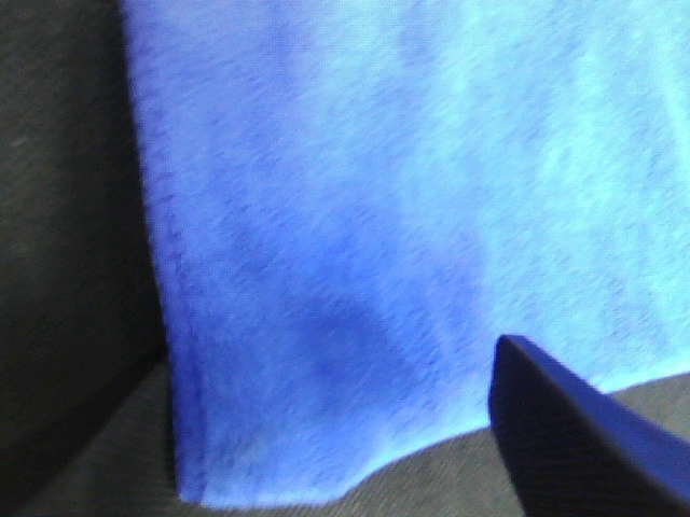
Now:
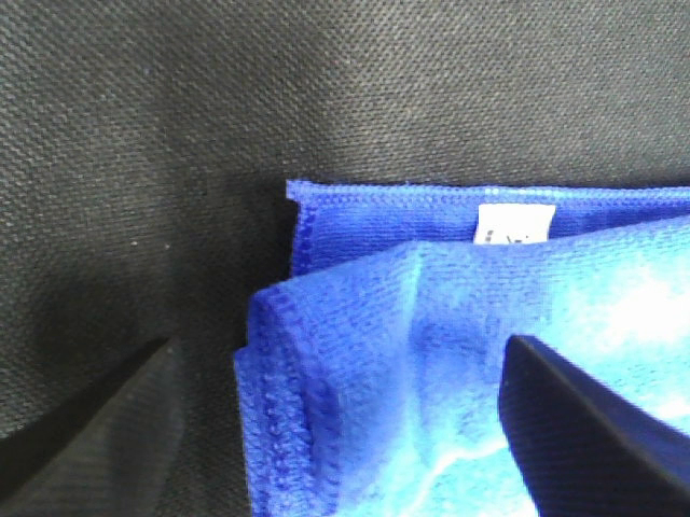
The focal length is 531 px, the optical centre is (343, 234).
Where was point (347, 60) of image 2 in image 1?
out of view
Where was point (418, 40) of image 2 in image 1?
out of view
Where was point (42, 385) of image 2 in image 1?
out of view
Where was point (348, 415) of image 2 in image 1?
[220, 385]
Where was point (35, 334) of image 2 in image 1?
out of view
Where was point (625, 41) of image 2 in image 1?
out of view
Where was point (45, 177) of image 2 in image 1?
out of view
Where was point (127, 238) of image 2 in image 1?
out of view
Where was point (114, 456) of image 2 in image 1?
on the gripper
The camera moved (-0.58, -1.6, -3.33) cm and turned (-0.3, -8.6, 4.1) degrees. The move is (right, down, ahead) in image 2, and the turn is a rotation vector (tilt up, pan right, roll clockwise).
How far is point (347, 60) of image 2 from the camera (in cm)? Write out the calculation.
Same point in image 1: out of view, so can't triangulate
Estimated depth: about 14.1 cm
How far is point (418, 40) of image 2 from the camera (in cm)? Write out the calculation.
Same point in image 1: out of view, so can't triangulate
Estimated depth: about 14.6 cm
